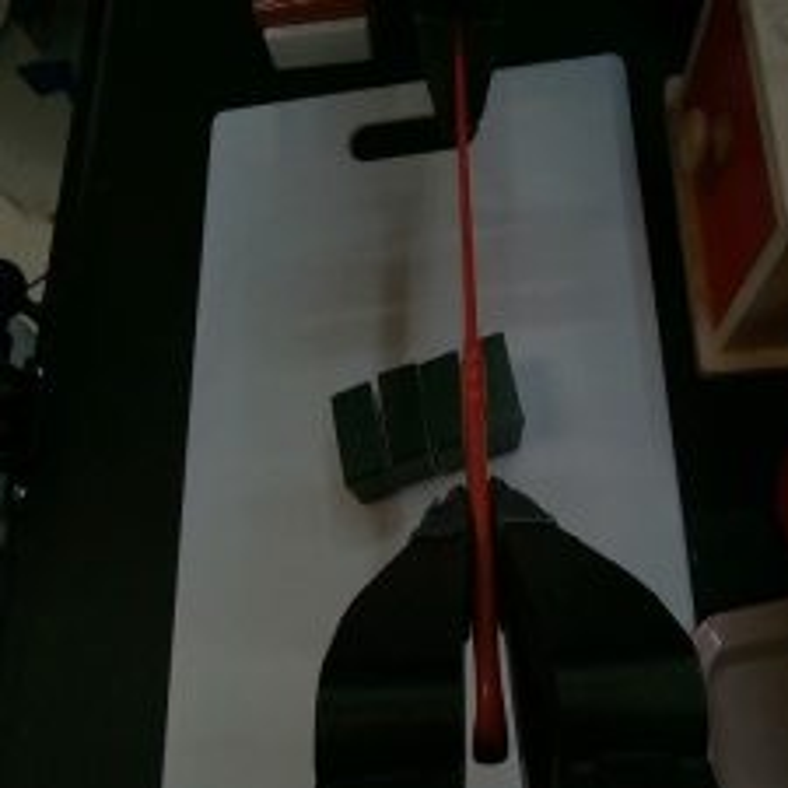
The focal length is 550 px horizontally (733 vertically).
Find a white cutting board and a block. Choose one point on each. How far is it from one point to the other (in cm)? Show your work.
White cutting board: at (323, 271), depth ≈ 32.3 cm
Block: at (365, 471), depth ≈ 25.9 cm
Difference across the image ≈ 9.3 cm
Depth difference = 32.3 - 25.9 = 6.4 cm
Distance = √(difference across the image² + depth difference²) = √(9.3² + 6.4²) = 11.3 cm
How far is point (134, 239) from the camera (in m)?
0.344
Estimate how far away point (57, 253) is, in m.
0.348
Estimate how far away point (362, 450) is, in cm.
26.1
